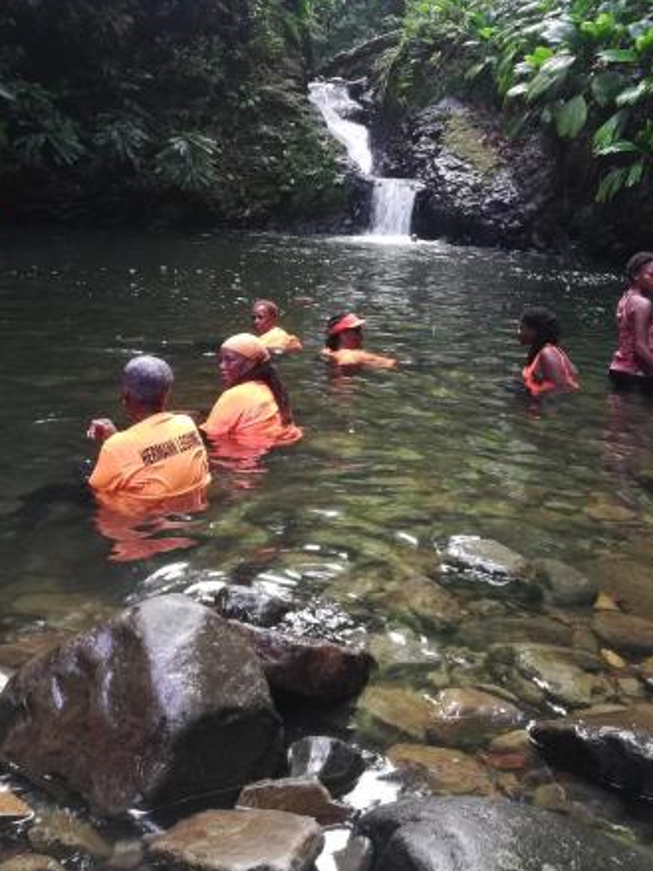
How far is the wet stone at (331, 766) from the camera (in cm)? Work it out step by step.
Edges: (290, 745), (359, 776)
True size ~ 24.1 cm
Size in pixels = sqrt((359 - 290)**2 + (776 - 745)**2) = 76 px
Focal length ~ 870 px
Depth = focal length * true size / size in pixels = 870 * 24.1 / 76 = 275.9 cm
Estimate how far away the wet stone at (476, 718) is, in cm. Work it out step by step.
Edges: (430, 712), (524, 725)
True size ~ 33.9 cm
Size in pixels = sqrt((524 - 430)**2 + (725 - 712)**2) = 95 px
Depth = focal length * true size / size in pixels = 870 * 33.9 / 95 = 310.5 cm
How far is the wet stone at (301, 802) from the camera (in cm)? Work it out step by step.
Edges: (244, 788), (353, 811)
True size ~ 32.5 cm
Size in pixels = sqrt((353 - 244)**2 + (811 - 788)**2) = 111 px
Depth = focal length * true size / size in pixels = 870 * 32.5 / 111 = 254.7 cm
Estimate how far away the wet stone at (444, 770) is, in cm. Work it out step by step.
Edges: (389, 761), (493, 778)
True size ~ 34.1 cm
Size in pixels = sqrt((493 - 389)**2 + (778 - 761)**2) = 105 px
Depth = focal length * true size / size in pixels = 870 * 34.1 / 105 = 282.5 cm
